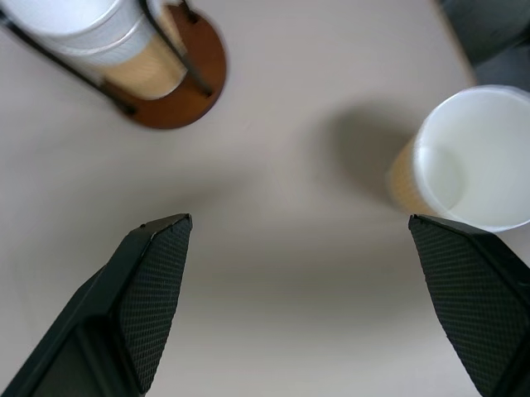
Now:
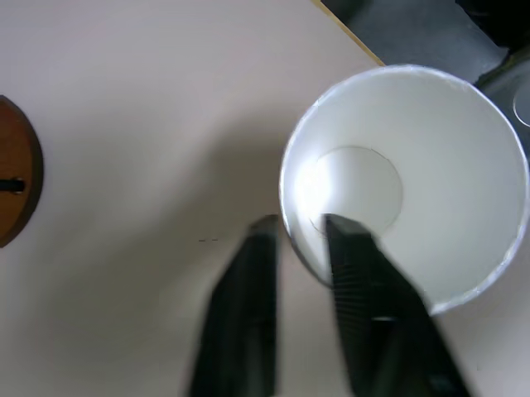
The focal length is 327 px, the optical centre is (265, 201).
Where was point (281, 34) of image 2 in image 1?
[421, 59]
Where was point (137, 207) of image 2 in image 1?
[273, 137]
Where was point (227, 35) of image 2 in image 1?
[382, 45]
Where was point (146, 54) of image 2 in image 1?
[321, 37]
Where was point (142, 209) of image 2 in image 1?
[276, 140]
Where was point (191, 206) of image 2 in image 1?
[312, 151]
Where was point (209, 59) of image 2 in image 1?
[364, 58]
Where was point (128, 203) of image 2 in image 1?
[268, 132]
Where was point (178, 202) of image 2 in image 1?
[304, 145]
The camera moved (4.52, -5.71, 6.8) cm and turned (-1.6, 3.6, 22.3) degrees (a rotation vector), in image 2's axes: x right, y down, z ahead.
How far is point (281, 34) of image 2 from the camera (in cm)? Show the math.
Same point in image 1: (421, 59)
Lens distortion: small
Corrected for the turn = (421, 59) rotated by (1.6, -3.6, -22.3) degrees = (333, 7)
Parallax in x = 333 - 281 = 52 px
Pixels from centre = 333 - 265 = 68 px
Depth = (focal length × move right - pixels from centre × move ahead) / parallax = (327 × 4.52 - 68 × 6.8) / 52 = (1478.04 - 462.4) / 52 = 1015.64 / 52 = 19.5 cm
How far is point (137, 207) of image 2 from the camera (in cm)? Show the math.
Same point in image 1: (273, 137)
Lens distortion: small
Corrected for the turn = (273, 137) rotated by (1.6, -3.6, -22.3) degrees = (226, 133)
Parallax in x = 226 - 137 = 89 px
Pixels from centre = 226 - 265 = -39 px
Depth = (focal length × move right - pixels from centre × move ahead) / parallax = (327 × 4.52 - (-39) × 6.8) / 89 = (1478.04 - (-265.2)) / 89 = 1743.24 / 89 = 19.6 cm
